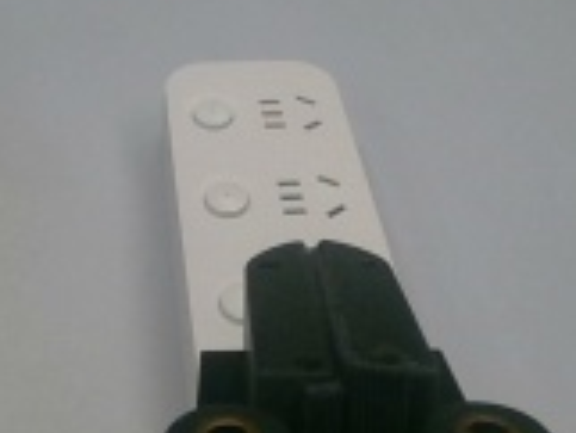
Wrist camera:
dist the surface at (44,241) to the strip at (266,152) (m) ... 0.087
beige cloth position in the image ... beige cloth not found
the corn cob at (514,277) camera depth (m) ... no corn cob in view
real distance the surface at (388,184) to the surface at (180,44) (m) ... 0.119
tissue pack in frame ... no
